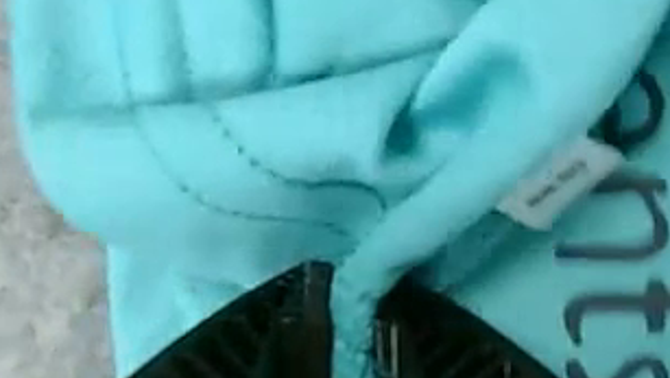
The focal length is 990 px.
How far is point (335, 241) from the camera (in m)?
0.12
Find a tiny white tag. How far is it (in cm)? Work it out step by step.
Location: (583, 164)
Endpoints: (516, 221), (603, 145)
Size in pixels = √((603 − 516)² + (221 − 145)²) = 116 px
True size ≈ 1.3 cm
Depth = focal length × true size ÷ size in pixels = 990 × 1.3 ÷ 116 = 11.1 cm
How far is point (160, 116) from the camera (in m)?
0.12
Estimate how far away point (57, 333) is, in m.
0.13
